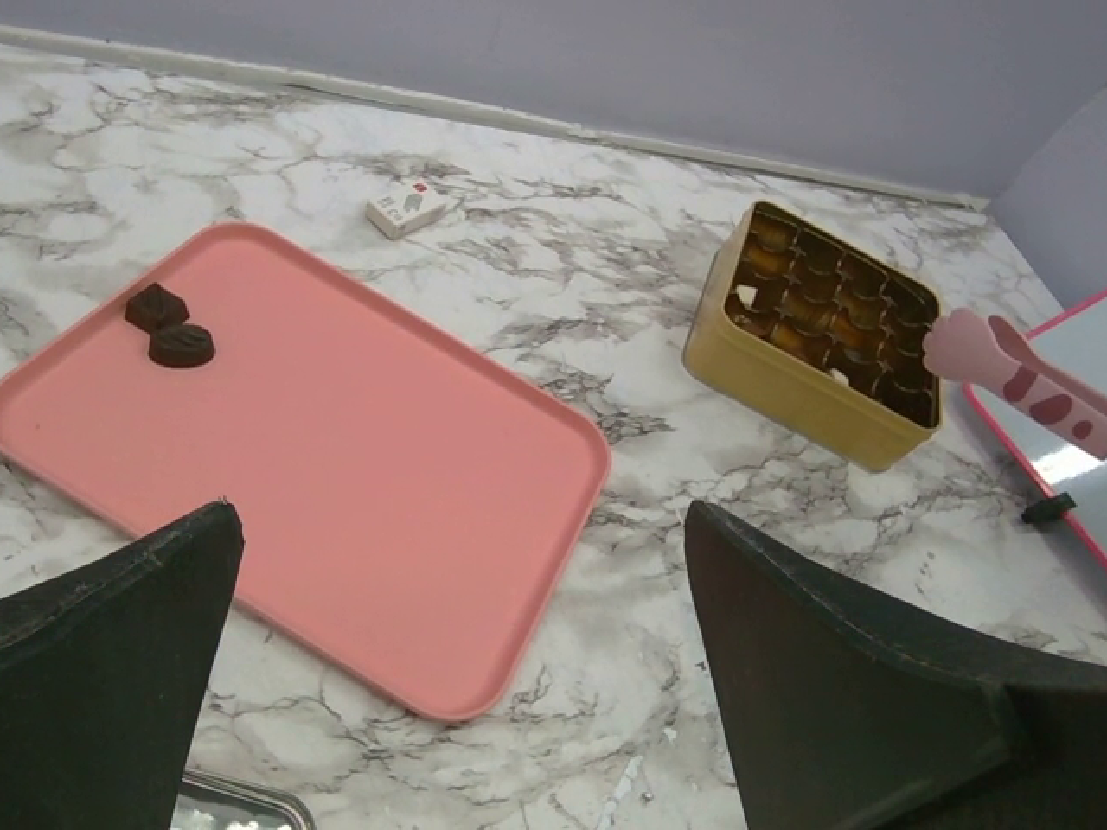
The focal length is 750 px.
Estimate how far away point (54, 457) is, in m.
0.38
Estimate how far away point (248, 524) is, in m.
0.40
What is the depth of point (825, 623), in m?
0.09
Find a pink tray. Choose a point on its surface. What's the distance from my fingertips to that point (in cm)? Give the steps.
Where the fingertips would meet: pixel (460, 519), depth ~ 14.9 cm
Pink tray: pixel (405, 471), depth ~ 44.2 cm
Forward = object depth - fingertip depth = 44.2 - 14.9 = 29.3 cm
Right of the fingertips ~ -4.6 cm
Down from the fingertips ~ 0.9 cm
Straight-line distance = sqrt(forward**2 + right**2 + down**2) = sqrt(29.3**2 + (-4.6)**2 + 0.9**2) = 29.7 cm
